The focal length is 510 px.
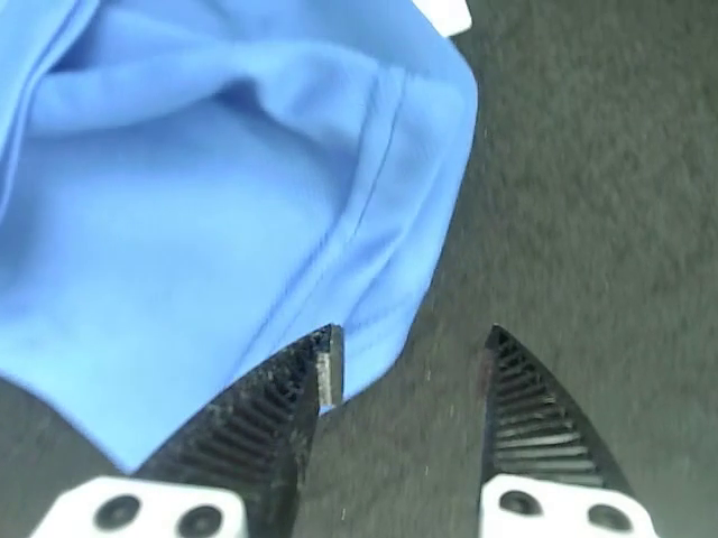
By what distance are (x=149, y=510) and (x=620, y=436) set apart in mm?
178

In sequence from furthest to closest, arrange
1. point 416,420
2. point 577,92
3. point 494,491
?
point 416,420
point 577,92
point 494,491

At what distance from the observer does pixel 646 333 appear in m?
0.180

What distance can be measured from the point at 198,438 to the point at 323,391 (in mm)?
37

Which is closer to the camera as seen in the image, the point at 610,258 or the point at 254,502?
the point at 254,502

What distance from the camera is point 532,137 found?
0.520 feet

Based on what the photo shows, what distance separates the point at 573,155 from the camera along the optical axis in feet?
0.526

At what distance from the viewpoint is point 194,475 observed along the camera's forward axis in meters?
0.084

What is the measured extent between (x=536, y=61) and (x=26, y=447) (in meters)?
0.219

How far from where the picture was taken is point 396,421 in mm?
187

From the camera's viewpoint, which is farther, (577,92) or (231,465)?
(577,92)

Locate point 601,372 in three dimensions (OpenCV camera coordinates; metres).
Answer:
(0.089, 0.040, 0.184)

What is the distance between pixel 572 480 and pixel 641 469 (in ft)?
0.473

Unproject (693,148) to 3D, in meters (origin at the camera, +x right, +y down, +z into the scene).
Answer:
(0.109, -0.036, 0.163)

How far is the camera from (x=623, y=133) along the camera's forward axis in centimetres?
15.9

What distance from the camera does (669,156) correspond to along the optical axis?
0.163m

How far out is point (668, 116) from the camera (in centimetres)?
15.9
